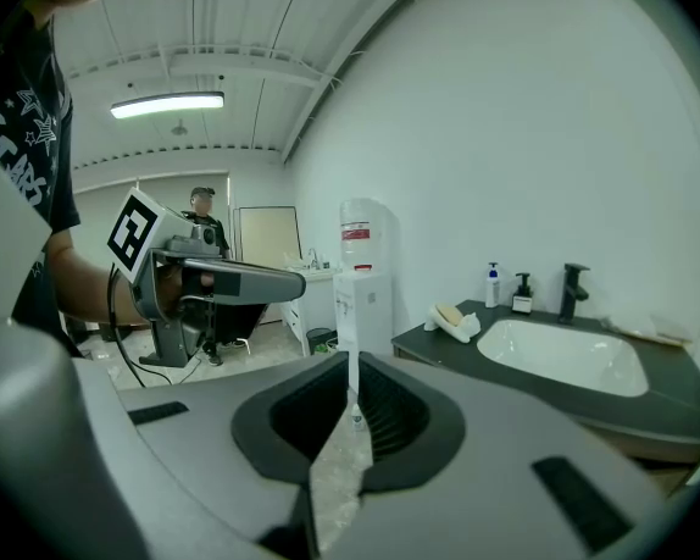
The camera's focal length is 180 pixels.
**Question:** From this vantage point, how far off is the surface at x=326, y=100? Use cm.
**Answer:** 152.5cm

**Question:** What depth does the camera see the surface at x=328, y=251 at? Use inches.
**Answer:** 76.6in

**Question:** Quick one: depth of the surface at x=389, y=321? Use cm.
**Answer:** 117.2cm

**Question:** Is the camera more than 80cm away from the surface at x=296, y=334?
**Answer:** yes

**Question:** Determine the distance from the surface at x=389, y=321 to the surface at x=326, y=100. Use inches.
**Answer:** 93.8in

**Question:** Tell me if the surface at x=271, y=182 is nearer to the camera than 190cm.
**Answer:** no

